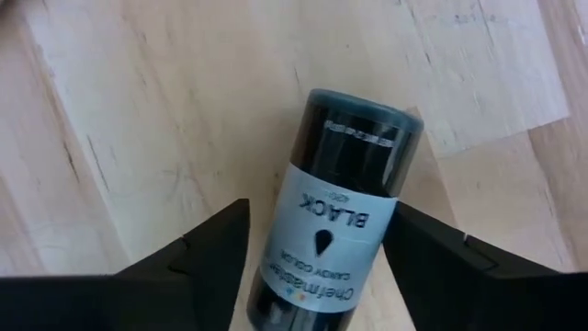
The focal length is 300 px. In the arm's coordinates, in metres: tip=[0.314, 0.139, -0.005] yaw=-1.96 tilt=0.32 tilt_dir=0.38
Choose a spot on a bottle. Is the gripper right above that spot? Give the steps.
Bottle: at (333, 216)
Going straight down, the gripper lands at: (321, 213)
Offset right in the image ≈ 0.006 m
Offset up in the image ≈ 0.008 m
Image right, in the arm's axes = (cos(yaw), sin(yaw)) = (cos(-1.96), sin(-1.96)) = (-0.379, -0.925)
Image up, in the arm's axes = (-sin(yaw), cos(yaw)) = (0.925, -0.379)
Move = offset right * image right + offset up * image up = 0.006 * (-0.379, -0.925) + 0.008 * (0.925, -0.379) = (0.005, -0.009) m
Goal = tip + move = (0.314, 0.139) + (0.005, -0.009) = (0.319, 0.130) m
Length of the move = sqrt(0.005^2 + (-0.009)^2) = 0.010 m
Lined up (within 0.02 m)? 0.010 < 0.02, so yes
